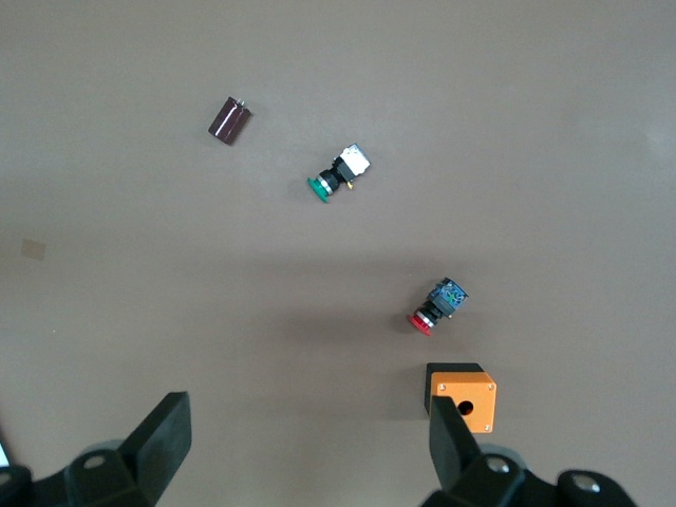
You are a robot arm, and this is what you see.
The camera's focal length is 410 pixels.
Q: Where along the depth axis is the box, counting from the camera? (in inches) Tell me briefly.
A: It's about 20.9 inches away.
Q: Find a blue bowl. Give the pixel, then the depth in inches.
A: There isn't a blue bowl in this view.
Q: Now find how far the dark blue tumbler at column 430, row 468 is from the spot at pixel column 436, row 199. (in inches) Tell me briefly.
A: There isn't a dark blue tumbler in this view.
